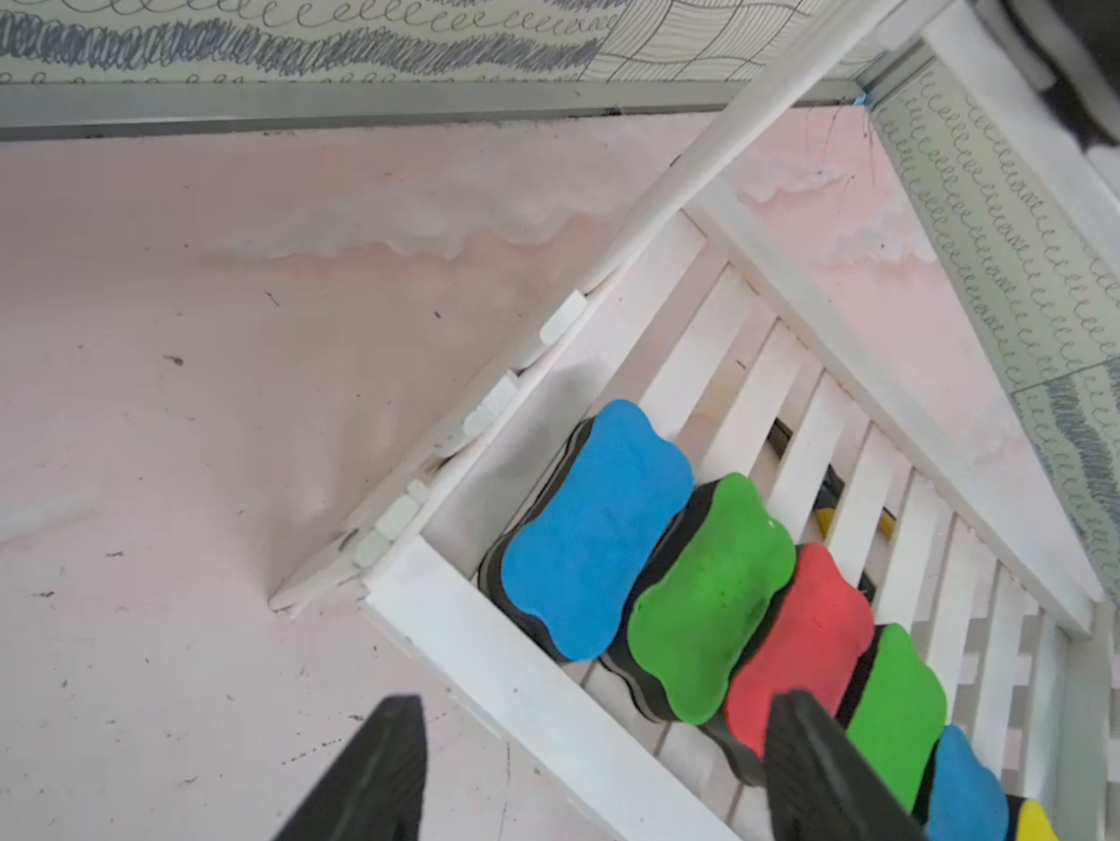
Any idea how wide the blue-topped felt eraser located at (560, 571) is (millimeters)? 37 millimeters
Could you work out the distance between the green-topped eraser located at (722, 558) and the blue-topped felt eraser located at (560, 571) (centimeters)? 5.6 centimeters
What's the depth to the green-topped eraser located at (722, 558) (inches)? 8.2 inches
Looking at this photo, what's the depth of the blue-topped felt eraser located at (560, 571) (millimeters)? 184 millimeters
